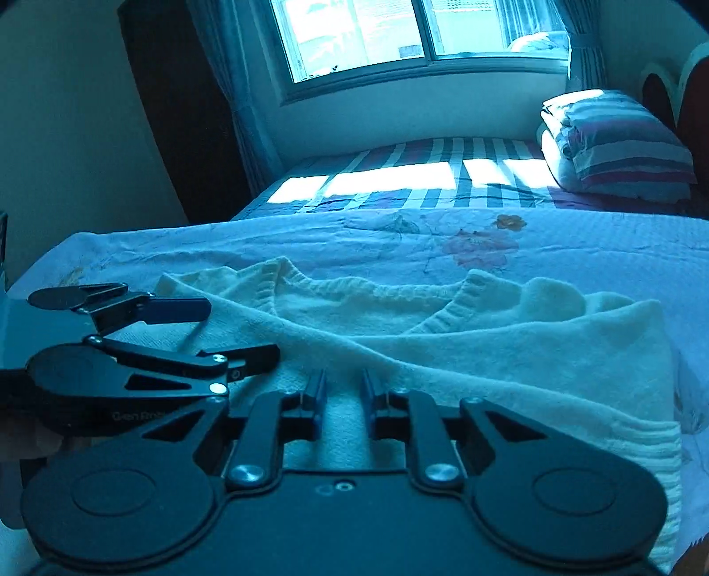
Operator: what's the real distance the surface at 315,82 to the surface at 299,426
Answer in cm. Leave out the unit.
Robot: 197.0
Operator: The surface at 315,82 and the surface at 345,363: which one is nearer to the camera?
Robot: surface at 345,363
Operator: Based on this photo, what's the distance between the surface at 221,203 and the surface at 440,51, in cm? Leave out the unit.
Robot: 178.1
Operator: Depth estimate for the surface at 299,426, please. Answer in cm. Leave out the unit.
Robot: 9.5
